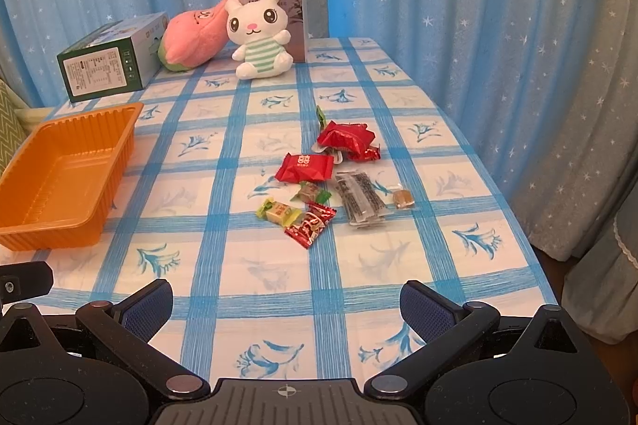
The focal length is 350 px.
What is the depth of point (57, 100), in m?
1.27
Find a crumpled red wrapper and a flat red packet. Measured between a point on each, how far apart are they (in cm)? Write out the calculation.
Crumpled red wrapper: pixel (345, 140), depth: about 44.7 cm
Flat red packet: pixel (304, 167), depth: about 42.6 cm
Gap in the image plane: about 6.7 cm
Depth gap = 44.7 - 42.6 = 2.1 cm
Straight-line distance = sqrt(gap in the image plane^2 + depth gap^2) = sqrt(6.7^2 + 2.1^2) = 7.0 cm
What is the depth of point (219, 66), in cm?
76.0
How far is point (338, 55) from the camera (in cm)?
76.6
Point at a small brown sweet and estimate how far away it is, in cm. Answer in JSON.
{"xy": [402, 199], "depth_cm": 39.1}
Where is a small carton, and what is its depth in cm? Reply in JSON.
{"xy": [293, 12], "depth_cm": 65.5}
